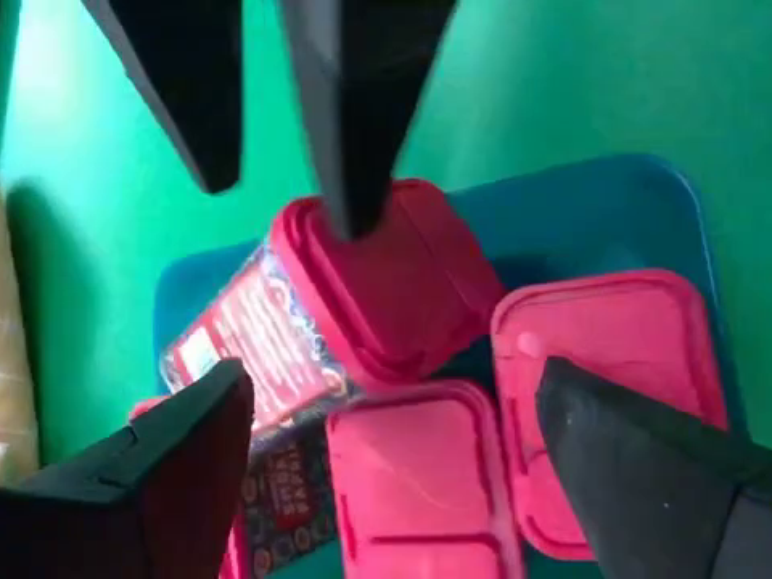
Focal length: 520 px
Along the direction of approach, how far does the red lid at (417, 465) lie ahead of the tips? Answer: 1.3 centimetres.
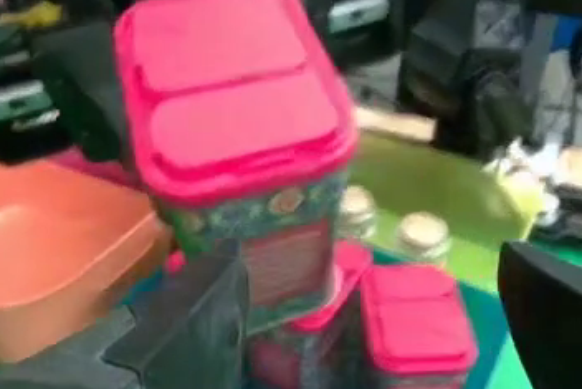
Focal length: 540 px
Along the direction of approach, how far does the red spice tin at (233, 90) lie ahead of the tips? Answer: 2.3 centimetres.
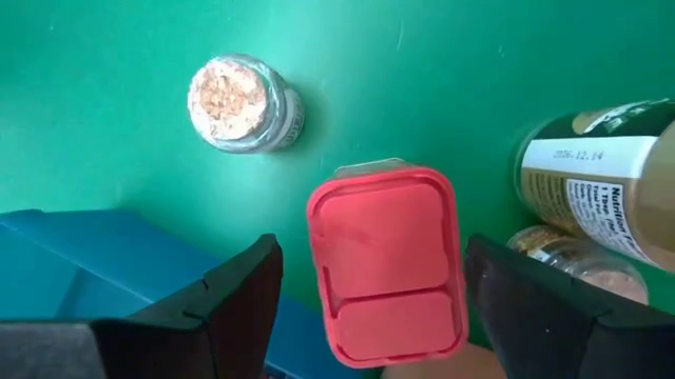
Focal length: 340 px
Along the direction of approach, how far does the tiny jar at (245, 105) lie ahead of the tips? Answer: 3.0 centimetres.
